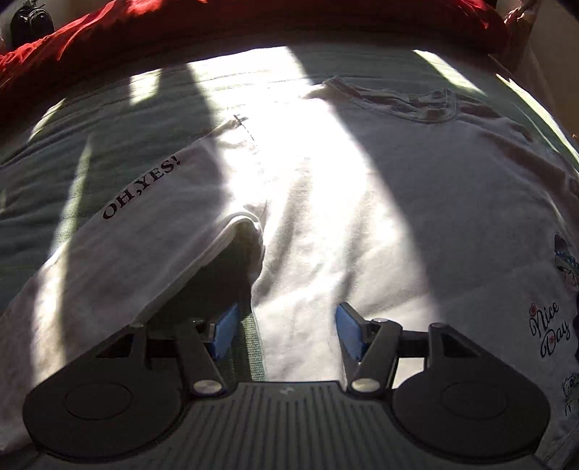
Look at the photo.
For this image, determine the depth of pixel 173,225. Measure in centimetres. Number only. 19.5
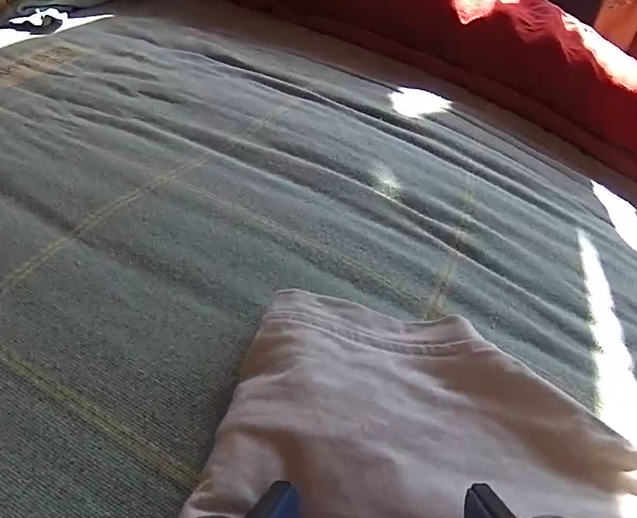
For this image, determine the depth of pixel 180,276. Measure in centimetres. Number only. 24.1
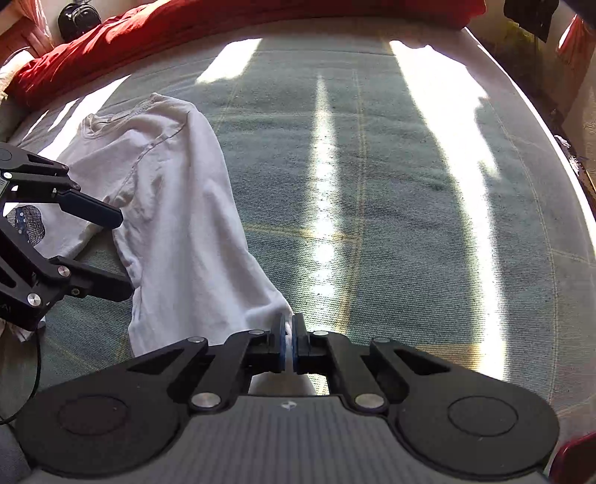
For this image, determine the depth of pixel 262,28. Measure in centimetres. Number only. 44.5
